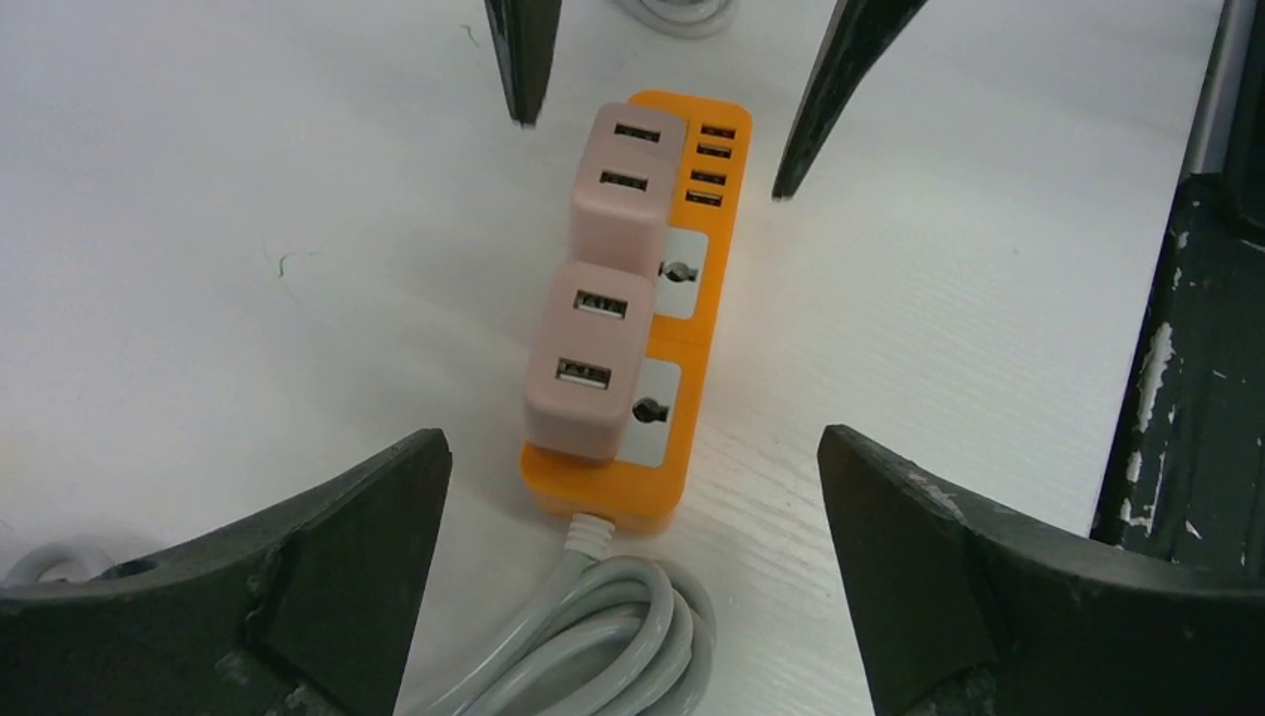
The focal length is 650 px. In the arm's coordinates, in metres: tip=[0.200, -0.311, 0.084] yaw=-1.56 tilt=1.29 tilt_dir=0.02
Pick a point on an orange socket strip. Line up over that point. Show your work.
Orange socket strip: pixel (616, 491)
Spot straight below the gripper: (639, 480)
Error right in the picture: about -0.007 m
Error up in the picture: about -0.003 m
Picture right, in the arm's axes = (cos(yaw), sin(yaw)) = (cos(-1.56), sin(-1.56)) = (0.011, -1.000)
Picture up, in the arm's axes = (-sin(yaw), cos(yaw)) = (1.000, 0.011)
Move = error right * picture right + error up * picture up = -0.007 * (0.011, -1.000) + (-0.003) * (1.000, 0.011) = (-0.003, 0.007) m
Goal = tip + move = (0.200, -0.311) + (-0.003, 0.007) = (0.197, -0.304) m
Length of the move = sqrt((-0.003)^2 + 0.007^2) = 0.008 m
Already lined up (within 0.02 m)? 0.008 < 0.02, so yes
